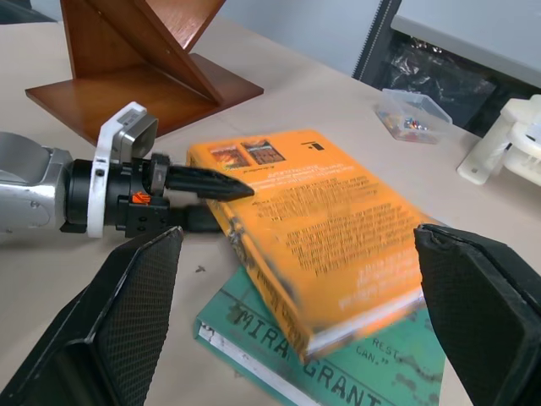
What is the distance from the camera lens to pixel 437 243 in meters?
0.087

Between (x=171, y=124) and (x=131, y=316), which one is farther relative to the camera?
(x=171, y=124)

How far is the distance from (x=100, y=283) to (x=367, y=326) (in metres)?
0.191

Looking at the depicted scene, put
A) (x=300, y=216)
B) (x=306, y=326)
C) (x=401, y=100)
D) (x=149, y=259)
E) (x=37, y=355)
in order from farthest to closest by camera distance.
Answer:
1. (x=401, y=100)
2. (x=300, y=216)
3. (x=306, y=326)
4. (x=149, y=259)
5. (x=37, y=355)

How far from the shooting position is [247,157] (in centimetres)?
32.6

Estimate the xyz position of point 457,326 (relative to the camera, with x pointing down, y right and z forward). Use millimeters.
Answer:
(29, 45, 77)

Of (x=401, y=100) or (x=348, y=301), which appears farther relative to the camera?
(x=401, y=100)

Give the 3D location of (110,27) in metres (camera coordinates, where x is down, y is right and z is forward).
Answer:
(-0.243, -0.216, 0.458)

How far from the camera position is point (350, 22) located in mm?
813

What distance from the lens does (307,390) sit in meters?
0.205

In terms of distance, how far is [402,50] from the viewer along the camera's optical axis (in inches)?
37.09

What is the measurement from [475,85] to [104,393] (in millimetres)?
1102

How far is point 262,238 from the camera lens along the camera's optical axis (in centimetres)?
25.1

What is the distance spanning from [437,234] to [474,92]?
1.035 m

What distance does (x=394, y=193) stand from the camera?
12.64 inches

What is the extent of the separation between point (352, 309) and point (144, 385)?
16.8 cm

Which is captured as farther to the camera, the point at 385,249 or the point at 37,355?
the point at 385,249

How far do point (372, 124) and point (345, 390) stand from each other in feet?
1.523

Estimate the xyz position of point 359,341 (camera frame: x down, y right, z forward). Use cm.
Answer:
(10.0, 6.8, 23.7)

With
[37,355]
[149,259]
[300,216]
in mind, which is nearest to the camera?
[37,355]

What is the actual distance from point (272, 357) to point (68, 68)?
1.655 ft

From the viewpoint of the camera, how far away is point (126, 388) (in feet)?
0.213

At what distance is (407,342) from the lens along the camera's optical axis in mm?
243
